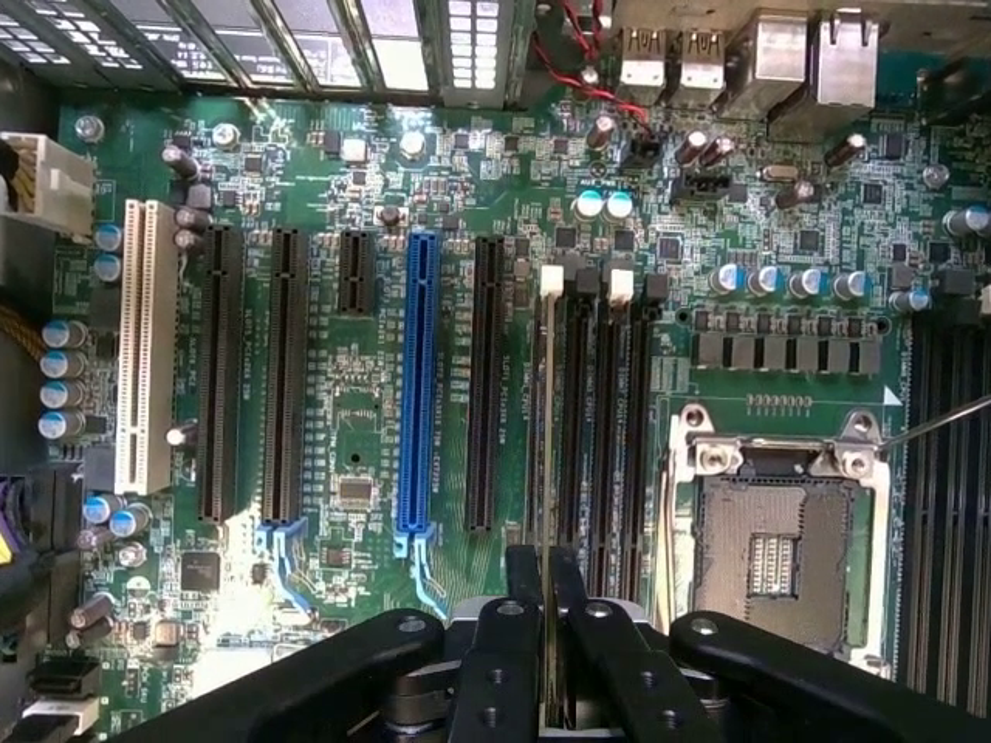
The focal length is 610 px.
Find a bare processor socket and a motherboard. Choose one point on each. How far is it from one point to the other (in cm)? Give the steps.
Bare processor socket: at (773, 542), depth ~ 19.5 cm
Motherboard: at (355, 465), depth ~ 19.2 cm
Offset in the image plane ~ 13.6 cm
Depth offset = 19.5 - 19.2 = 0.3 cm
Straight-line distance = sqrt(offset in the image plane**2 + depth offset**2) = sqrt(13.6**2 + 0.3**2) = 13.6 cm
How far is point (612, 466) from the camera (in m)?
0.19
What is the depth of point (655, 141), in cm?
17.6
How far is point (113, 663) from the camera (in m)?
0.19
